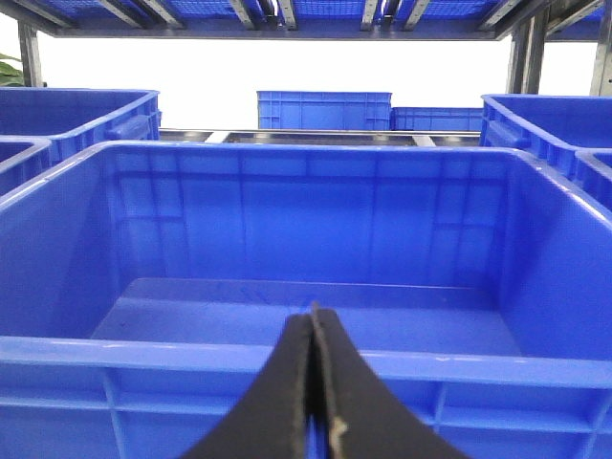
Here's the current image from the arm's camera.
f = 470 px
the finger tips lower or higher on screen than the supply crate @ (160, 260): lower
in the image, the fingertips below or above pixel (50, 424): above
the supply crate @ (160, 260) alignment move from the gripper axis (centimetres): 16.6 to the left, 15.9 down
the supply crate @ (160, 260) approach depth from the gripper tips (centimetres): 38.1
